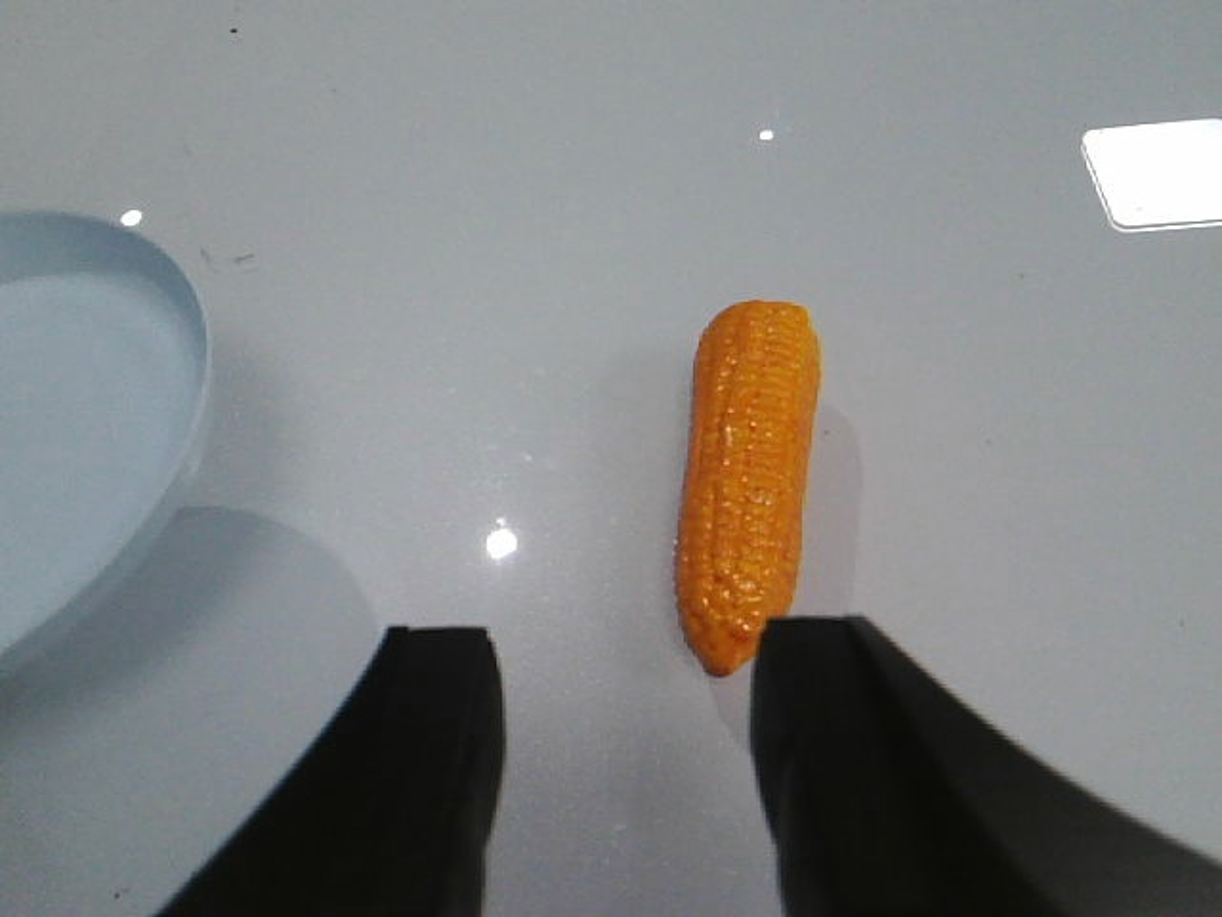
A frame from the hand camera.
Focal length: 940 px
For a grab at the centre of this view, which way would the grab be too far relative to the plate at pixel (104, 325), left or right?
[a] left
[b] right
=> b
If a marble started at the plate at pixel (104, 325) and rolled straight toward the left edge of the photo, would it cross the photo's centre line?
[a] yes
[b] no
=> b
